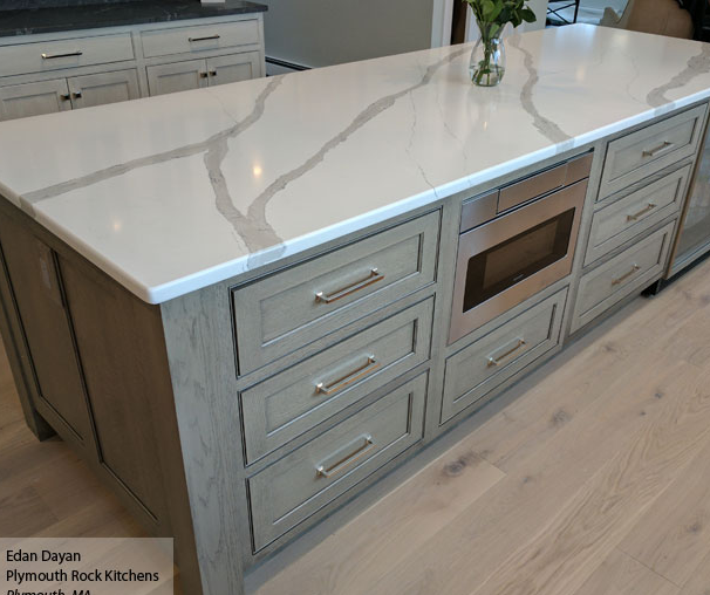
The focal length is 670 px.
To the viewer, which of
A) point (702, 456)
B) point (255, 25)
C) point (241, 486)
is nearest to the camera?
point (241, 486)

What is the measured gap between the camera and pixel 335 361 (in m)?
1.40

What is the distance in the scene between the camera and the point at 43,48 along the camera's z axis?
2.90m

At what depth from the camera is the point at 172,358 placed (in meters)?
1.08

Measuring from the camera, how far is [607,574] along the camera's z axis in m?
1.59

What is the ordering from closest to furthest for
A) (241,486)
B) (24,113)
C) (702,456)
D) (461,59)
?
(241,486) < (702,456) < (461,59) < (24,113)

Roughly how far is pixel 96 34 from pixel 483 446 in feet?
8.06

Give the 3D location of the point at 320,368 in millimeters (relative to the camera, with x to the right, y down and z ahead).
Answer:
(-70, 145, 1373)

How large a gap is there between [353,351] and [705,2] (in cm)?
593

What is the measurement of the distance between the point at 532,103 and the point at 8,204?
1.38 metres

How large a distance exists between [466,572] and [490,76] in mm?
1423

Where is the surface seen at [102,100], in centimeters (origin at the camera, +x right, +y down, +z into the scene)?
(-117, -91, 313)

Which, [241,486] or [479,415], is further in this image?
[479,415]

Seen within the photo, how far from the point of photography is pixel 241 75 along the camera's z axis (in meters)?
3.60

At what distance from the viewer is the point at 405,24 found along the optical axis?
5071mm

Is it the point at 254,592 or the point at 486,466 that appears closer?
the point at 254,592

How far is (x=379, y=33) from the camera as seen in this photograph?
17.4 feet

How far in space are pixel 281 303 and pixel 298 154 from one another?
16.9 inches

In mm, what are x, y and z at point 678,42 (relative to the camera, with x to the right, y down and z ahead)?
(1400, -1101, 2882)

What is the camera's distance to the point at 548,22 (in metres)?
7.61

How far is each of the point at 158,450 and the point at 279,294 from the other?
0.38 meters

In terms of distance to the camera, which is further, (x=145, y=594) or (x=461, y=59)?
(x=461, y=59)

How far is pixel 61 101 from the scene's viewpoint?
9.91 feet
